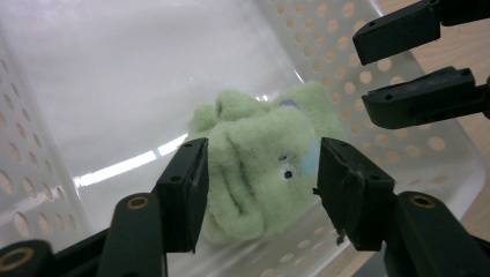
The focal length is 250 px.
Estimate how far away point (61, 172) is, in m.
0.14
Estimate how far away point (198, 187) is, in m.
0.08
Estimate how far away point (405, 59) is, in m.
0.15
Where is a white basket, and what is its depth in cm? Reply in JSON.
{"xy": [112, 66], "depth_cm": 17.2}
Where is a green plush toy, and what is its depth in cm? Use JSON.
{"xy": [264, 135], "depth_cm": 12.0}
